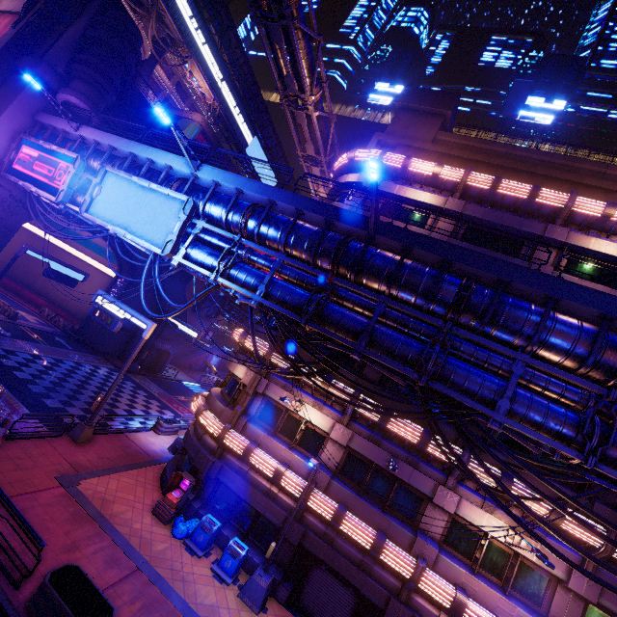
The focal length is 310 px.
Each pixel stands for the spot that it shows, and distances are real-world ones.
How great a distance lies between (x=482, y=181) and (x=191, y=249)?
1595 cm

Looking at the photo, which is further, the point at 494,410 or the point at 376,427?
the point at 376,427

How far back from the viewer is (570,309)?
1044 cm

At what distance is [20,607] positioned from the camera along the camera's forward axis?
8258 mm

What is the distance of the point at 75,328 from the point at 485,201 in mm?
42571

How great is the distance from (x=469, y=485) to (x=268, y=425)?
32.0 ft

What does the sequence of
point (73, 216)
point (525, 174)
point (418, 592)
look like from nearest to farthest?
point (418, 592), point (525, 174), point (73, 216)

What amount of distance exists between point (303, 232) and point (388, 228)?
3619 mm

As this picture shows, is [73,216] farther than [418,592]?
Yes

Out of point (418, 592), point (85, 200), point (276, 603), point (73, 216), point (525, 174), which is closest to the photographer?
point (418, 592)

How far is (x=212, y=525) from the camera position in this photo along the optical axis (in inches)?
548

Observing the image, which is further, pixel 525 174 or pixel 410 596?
pixel 525 174

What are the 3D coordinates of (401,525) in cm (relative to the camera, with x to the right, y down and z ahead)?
(398, 929, 1319)

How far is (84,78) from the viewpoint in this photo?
21375mm

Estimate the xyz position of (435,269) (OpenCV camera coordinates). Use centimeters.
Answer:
(488, -150, 1187)

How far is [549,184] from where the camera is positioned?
1811 centimetres

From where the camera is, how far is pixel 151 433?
22.0m

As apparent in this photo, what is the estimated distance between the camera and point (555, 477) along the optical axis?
10.3 metres

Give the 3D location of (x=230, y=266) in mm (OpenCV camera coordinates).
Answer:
(-3679, -1988, 14625)

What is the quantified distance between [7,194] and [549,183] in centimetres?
3602

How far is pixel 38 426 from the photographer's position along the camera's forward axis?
48.8 ft

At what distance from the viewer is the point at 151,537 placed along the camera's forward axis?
13.0 meters

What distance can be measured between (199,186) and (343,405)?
1353 cm
